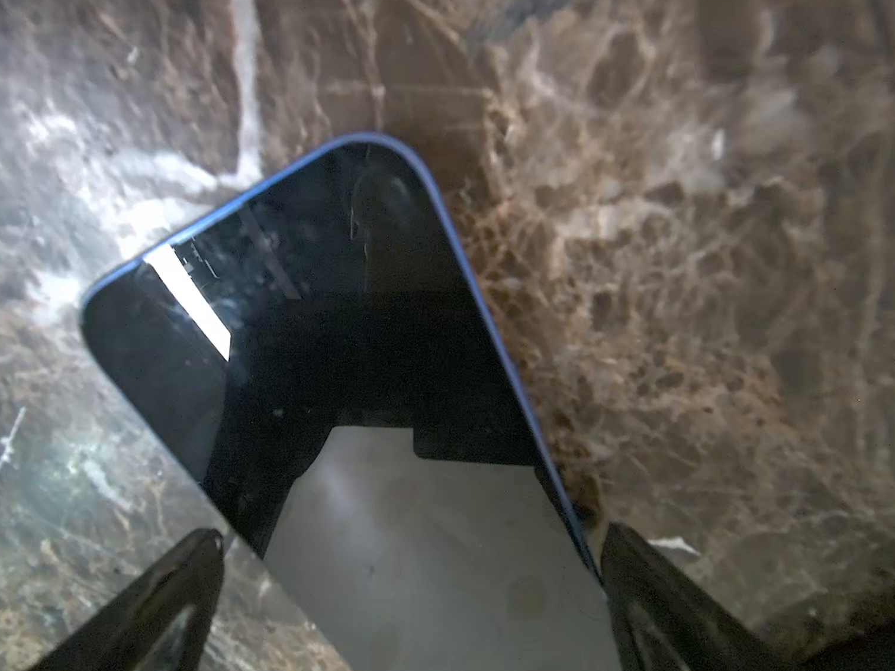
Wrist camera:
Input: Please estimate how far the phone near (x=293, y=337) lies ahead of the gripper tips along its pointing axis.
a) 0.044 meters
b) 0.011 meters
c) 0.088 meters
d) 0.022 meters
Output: b
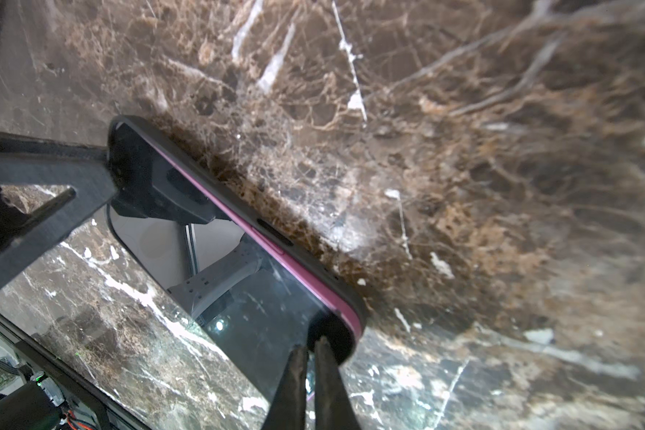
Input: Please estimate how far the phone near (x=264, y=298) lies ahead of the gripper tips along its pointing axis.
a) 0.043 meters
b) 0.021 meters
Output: b
